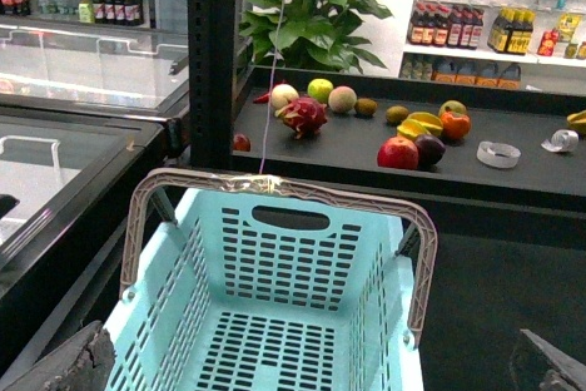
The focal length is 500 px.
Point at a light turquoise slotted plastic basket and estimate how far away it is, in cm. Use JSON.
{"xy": [264, 389], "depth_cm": 65.0}
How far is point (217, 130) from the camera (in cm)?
98.9
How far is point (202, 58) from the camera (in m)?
0.889
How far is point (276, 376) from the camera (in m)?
0.670
